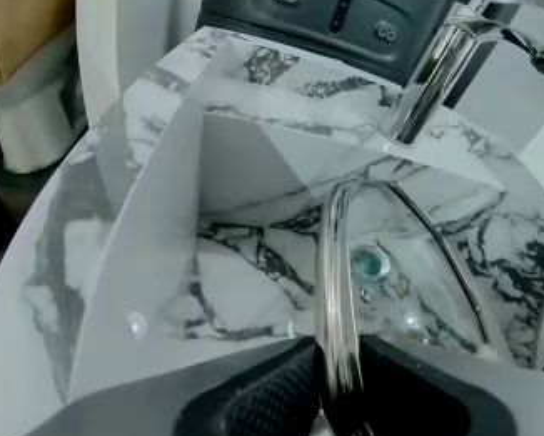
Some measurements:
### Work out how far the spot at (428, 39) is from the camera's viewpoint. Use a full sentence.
From the lens, the spot at (428, 39) is about 46.2 cm away.

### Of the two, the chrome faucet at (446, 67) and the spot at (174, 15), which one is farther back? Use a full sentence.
Comparing the spot at (174, 15) and the chrome faucet at (446, 67), the more distant object is the spot at (174, 15).

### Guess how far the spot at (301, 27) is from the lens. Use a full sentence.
The spot at (301, 27) is at a depth of 46.2 cm.

